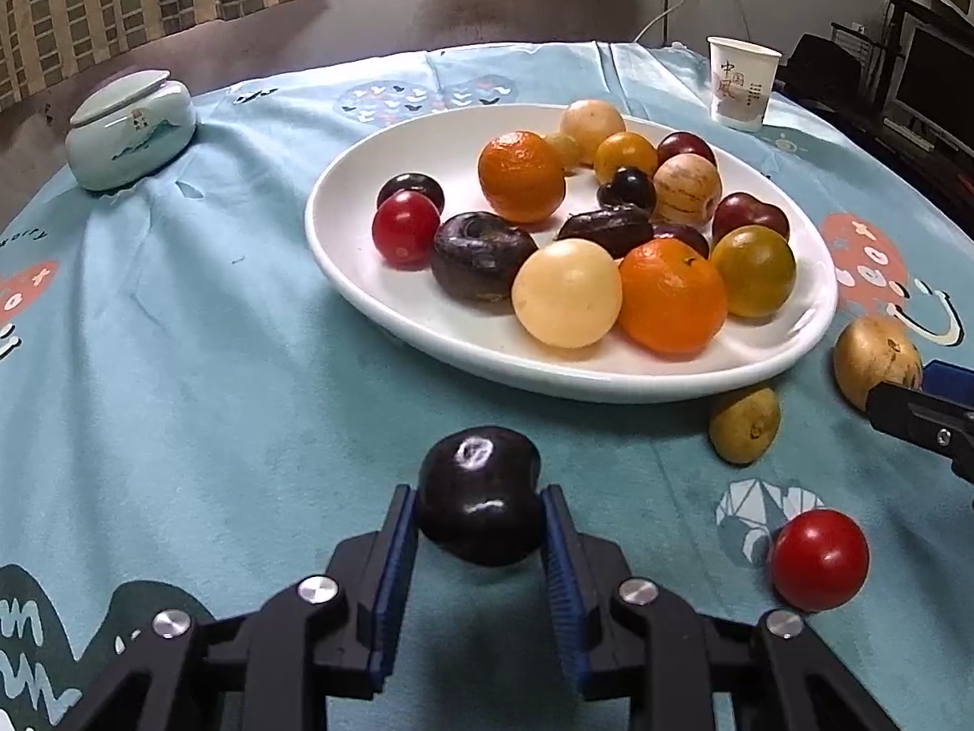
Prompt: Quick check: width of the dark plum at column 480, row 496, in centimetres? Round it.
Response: 3cm or so.

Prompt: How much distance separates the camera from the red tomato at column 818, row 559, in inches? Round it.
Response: Its depth is about 4in.

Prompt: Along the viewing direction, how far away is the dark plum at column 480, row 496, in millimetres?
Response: Estimated at 108mm.

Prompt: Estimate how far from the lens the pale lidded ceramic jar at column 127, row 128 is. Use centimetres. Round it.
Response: I'd say 31cm.

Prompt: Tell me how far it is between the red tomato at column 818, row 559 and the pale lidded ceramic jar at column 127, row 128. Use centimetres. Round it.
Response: 51cm or so.

